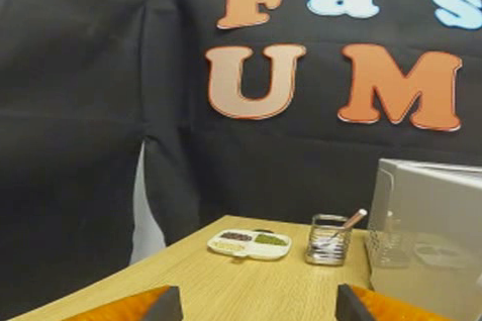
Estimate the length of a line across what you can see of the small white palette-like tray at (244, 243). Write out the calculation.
True span ≈ 17.3 cm
Edges: (209, 240), (290, 248)
Span in pixels = √((290 − 209)² + (248 − 240)²) = 81 px
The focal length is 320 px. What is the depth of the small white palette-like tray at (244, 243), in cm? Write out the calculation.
Depth = focal length × true span ÷ span in pixels = 320 × 17.3 ÷ 81 = 68.3 cm
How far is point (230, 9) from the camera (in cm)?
105.2
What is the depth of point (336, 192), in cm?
96.0
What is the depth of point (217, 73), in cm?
103.9
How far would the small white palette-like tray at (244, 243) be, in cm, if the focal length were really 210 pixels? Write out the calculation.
Depth = focal length × true span ÷ span in pixels = 210 × 17.3 ÷ 81 = 44.9 cm
